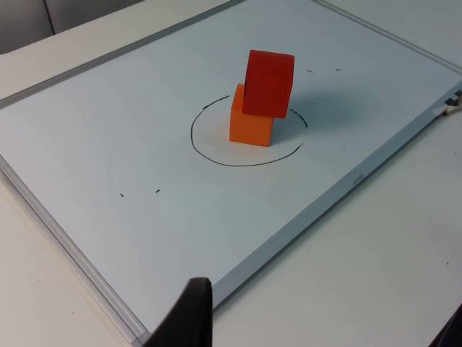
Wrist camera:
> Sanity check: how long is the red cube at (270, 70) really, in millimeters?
69 mm.
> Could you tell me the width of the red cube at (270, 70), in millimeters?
49 mm.
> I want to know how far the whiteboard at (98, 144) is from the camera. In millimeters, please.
531 mm.
